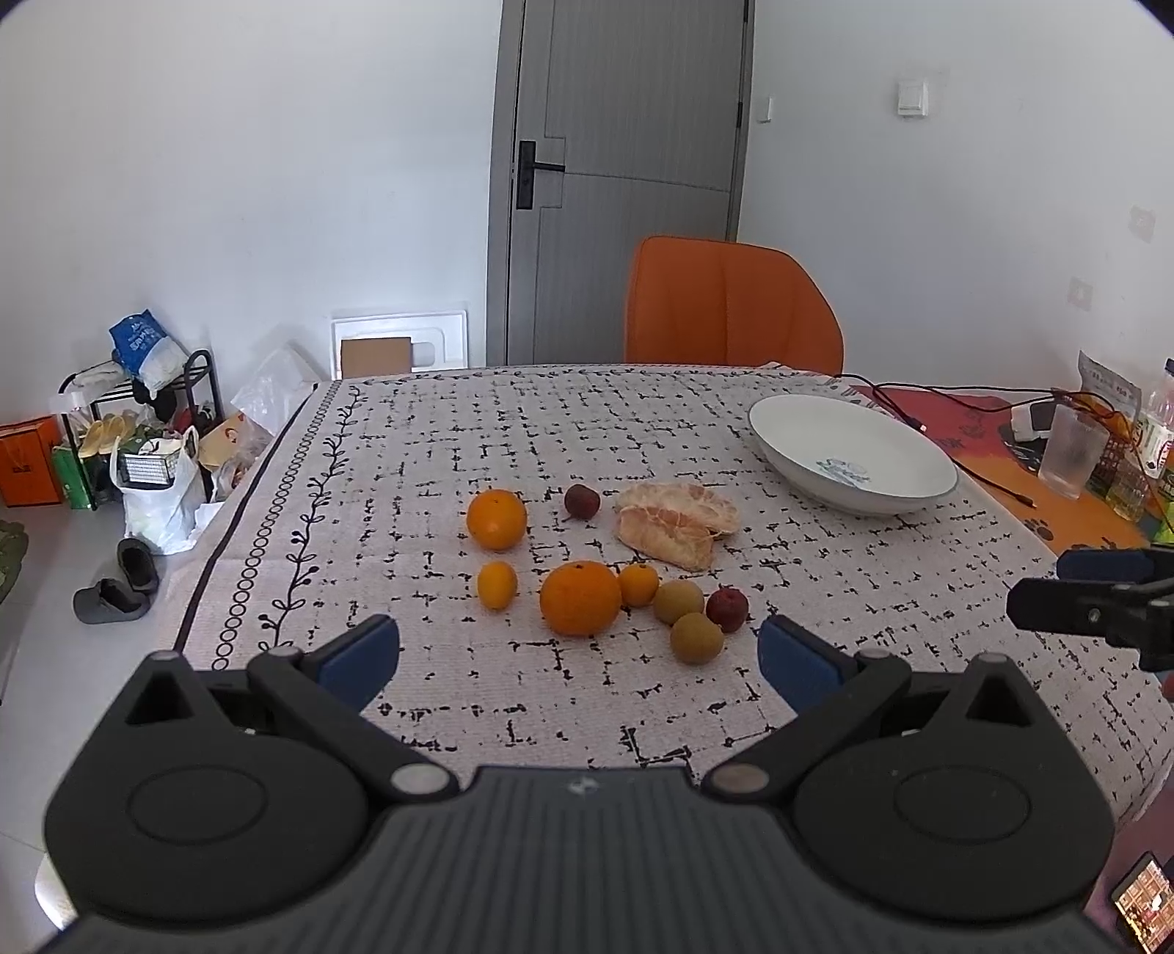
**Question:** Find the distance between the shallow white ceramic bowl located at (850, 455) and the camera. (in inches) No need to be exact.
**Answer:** about 19 in

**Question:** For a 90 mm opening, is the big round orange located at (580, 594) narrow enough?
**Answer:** yep

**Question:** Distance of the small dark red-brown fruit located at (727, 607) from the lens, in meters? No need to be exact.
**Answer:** about 0.29 m

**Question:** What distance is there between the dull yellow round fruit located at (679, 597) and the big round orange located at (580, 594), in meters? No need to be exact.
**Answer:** about 0.05 m

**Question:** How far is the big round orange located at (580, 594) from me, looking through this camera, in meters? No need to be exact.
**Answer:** about 0.27 m

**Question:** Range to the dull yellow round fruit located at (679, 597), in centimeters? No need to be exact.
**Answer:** about 29 cm

